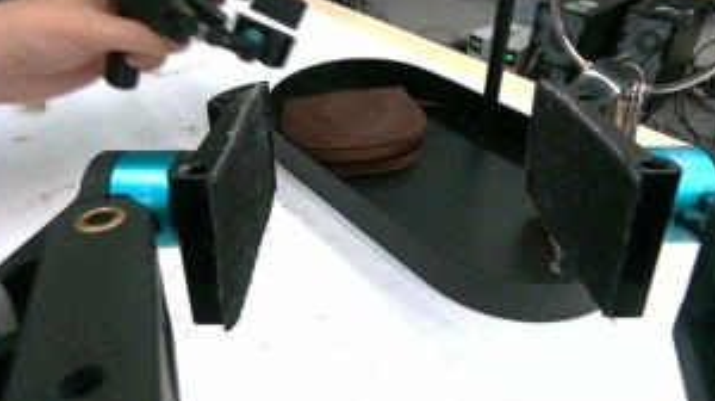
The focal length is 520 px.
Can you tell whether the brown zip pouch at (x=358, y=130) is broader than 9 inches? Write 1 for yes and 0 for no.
0
